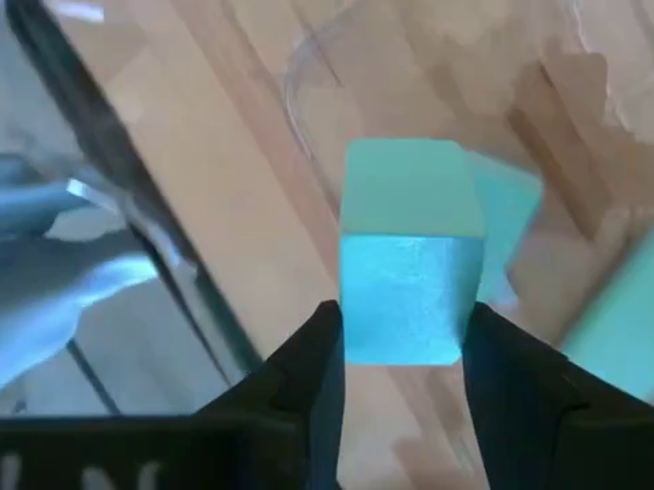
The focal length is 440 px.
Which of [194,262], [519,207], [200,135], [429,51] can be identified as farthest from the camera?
[194,262]

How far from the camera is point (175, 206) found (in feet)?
0.823

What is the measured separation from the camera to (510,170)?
0.490 ft

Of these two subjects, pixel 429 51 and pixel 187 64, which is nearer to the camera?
pixel 429 51

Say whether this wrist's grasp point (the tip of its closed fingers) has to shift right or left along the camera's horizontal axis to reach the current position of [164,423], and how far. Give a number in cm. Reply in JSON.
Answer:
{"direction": "left", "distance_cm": 3.2}

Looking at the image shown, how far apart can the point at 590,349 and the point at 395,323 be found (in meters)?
0.115

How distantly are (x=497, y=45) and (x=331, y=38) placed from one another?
0.067 metres

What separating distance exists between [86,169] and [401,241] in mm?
252

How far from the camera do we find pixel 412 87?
0.173 metres

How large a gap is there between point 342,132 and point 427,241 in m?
0.122

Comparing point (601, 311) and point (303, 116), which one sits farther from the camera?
point (303, 116)

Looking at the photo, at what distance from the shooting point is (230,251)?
0.242 meters

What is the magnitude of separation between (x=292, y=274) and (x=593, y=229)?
13.9 centimetres

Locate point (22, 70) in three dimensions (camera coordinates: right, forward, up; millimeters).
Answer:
(-179, 274, 104)

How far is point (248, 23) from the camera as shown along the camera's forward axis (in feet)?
0.648

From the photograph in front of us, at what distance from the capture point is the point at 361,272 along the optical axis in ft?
0.284

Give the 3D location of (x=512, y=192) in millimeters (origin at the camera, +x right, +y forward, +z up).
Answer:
(63, 145, 18)

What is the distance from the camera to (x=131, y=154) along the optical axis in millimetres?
254

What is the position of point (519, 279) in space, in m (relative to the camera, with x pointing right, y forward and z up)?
(0.079, 0.174, -0.014)

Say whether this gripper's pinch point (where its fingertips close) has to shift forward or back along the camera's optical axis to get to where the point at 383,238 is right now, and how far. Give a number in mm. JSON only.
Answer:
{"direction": "back", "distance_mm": 25}

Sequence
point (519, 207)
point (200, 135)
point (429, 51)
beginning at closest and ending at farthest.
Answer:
1. point (519, 207)
2. point (429, 51)
3. point (200, 135)

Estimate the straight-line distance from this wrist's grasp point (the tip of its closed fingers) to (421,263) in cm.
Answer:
2.8

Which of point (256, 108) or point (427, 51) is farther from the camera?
point (256, 108)

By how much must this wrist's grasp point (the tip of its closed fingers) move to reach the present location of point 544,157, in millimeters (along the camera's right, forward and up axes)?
(61, 50, 51)

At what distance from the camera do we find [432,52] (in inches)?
6.53

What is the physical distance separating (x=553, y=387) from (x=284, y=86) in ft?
0.567

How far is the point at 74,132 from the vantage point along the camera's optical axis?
0.884 feet
